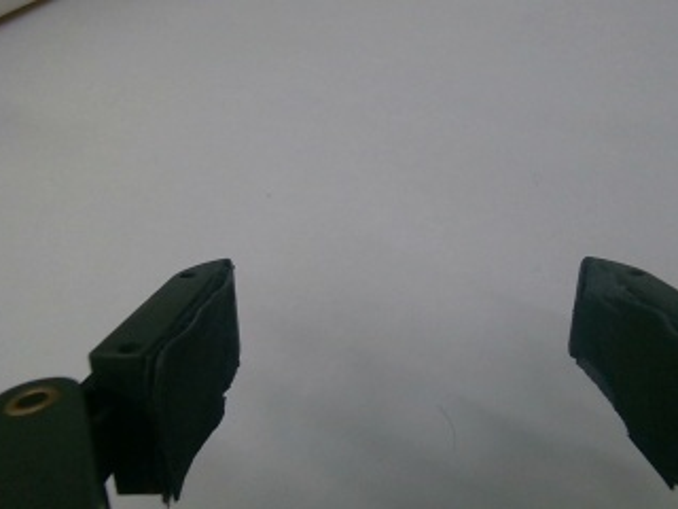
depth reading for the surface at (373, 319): 14 cm
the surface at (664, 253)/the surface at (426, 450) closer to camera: The surface at (426, 450)
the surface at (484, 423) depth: 12 cm
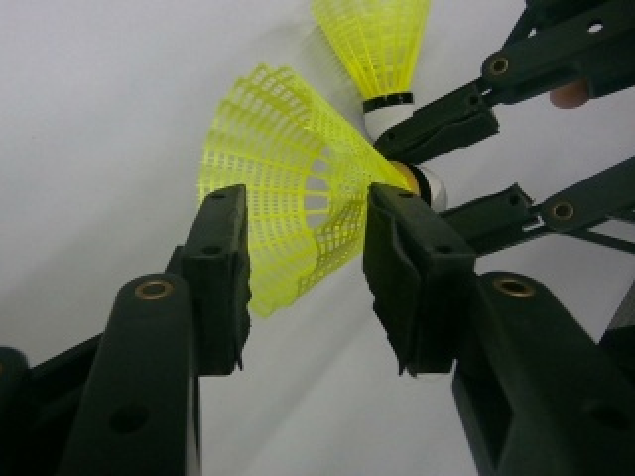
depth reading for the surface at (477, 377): 8 cm
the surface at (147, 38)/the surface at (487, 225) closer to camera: The surface at (487, 225)
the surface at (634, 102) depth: 32 cm
